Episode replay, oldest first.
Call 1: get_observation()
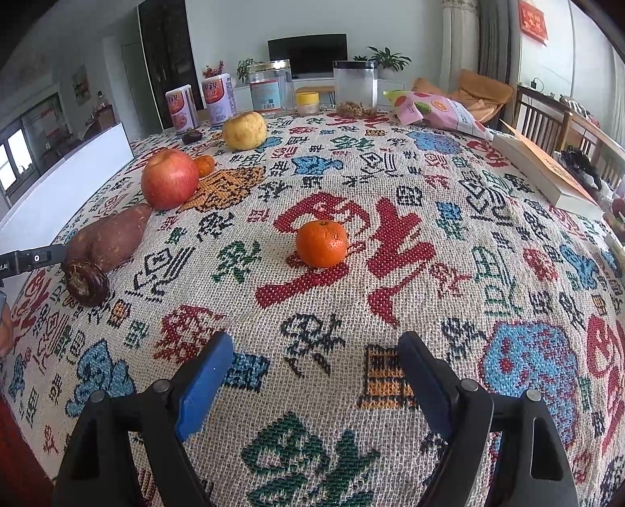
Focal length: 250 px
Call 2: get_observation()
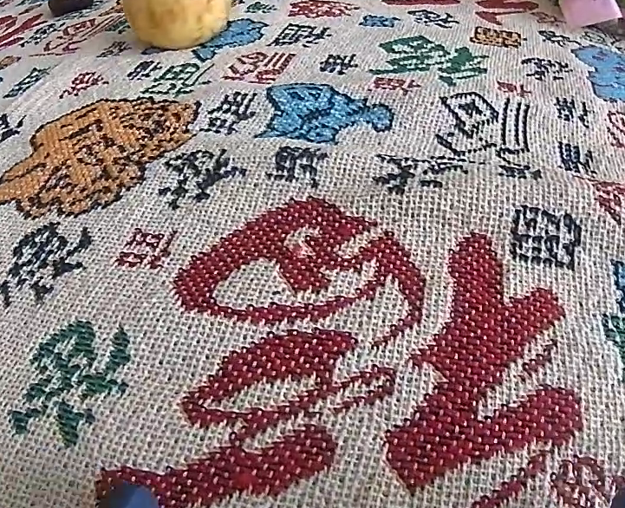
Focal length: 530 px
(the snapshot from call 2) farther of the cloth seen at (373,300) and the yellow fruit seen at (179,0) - The yellow fruit.
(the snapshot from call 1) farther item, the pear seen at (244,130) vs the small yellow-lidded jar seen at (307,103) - The small yellow-lidded jar.
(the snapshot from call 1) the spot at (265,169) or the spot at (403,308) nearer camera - The spot at (403,308).
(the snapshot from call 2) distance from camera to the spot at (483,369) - 5.3 inches.
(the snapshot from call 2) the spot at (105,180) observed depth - 8.0 inches.
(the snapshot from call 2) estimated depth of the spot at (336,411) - 5.0 inches.
